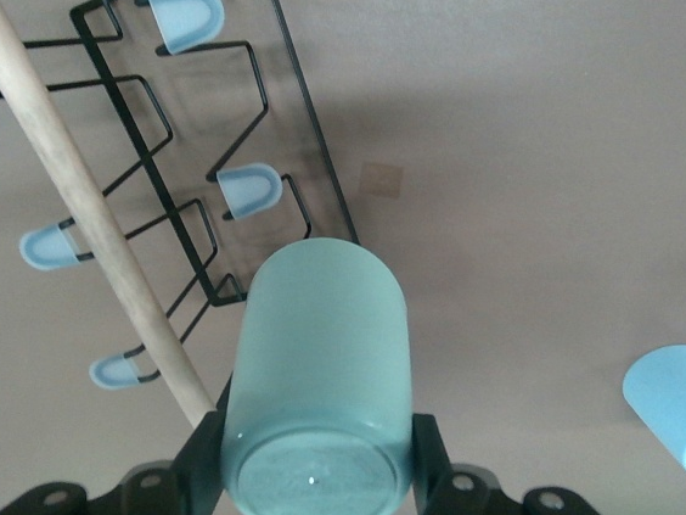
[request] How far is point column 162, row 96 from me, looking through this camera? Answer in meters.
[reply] 0.330 metres
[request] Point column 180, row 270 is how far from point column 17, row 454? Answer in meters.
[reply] 0.311 metres
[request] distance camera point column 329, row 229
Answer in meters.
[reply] 0.360 metres
